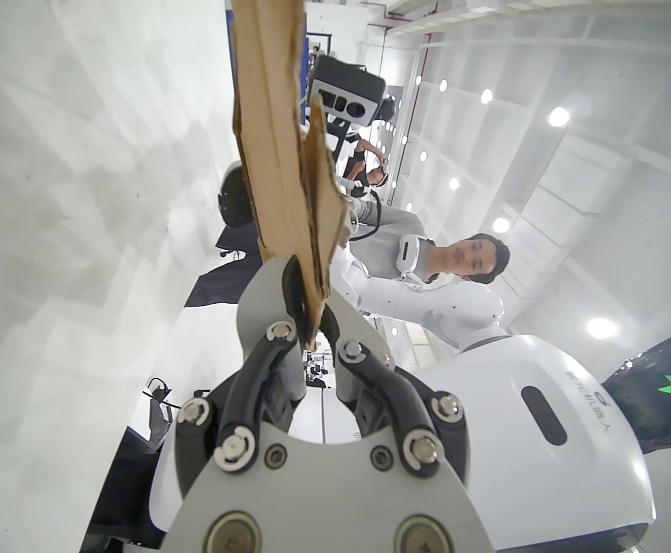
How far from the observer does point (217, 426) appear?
73mm

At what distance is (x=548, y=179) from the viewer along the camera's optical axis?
10.090 ft

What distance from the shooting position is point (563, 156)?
285.7 centimetres

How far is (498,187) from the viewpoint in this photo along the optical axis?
3.905 m

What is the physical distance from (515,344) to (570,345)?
143.72 inches

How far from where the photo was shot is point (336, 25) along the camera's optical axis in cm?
564.3

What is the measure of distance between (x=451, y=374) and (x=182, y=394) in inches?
69.58

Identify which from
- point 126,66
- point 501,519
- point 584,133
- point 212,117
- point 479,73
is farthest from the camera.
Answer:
point 479,73

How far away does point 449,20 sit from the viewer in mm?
4587

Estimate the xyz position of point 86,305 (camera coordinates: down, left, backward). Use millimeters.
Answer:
(17, 169, -168)

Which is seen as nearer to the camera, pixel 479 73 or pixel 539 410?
pixel 539 410

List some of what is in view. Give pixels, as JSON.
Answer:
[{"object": "cardboard", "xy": [277, 158]}]

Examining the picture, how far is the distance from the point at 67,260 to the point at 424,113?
7.540 meters

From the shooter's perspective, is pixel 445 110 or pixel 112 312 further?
pixel 445 110

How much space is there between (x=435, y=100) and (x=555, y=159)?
11.681 ft

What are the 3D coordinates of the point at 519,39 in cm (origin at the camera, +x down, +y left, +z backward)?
(-357.7, -285.8, -329.8)

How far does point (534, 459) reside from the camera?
25.2 cm

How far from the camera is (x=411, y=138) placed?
643.0cm
